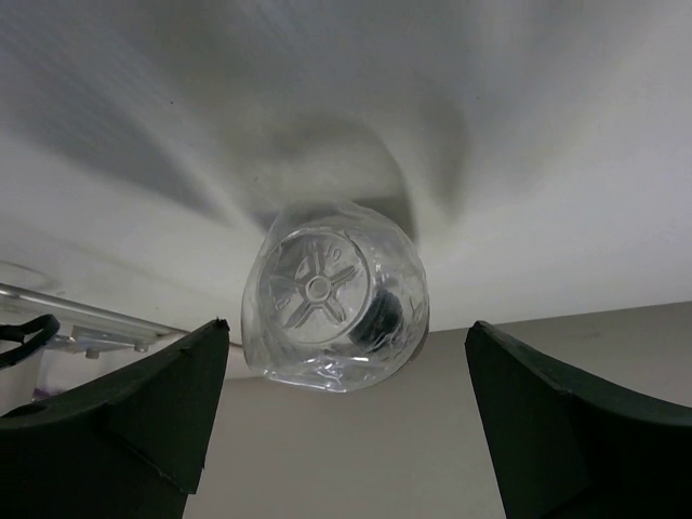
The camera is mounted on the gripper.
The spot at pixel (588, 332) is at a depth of 39 centimeters.
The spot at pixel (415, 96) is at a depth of 11 centimeters.
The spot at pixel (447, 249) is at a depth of 20 centimeters.
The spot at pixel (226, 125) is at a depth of 12 centimeters.
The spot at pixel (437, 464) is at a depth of 41 centimeters.
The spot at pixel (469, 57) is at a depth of 10 centimeters.
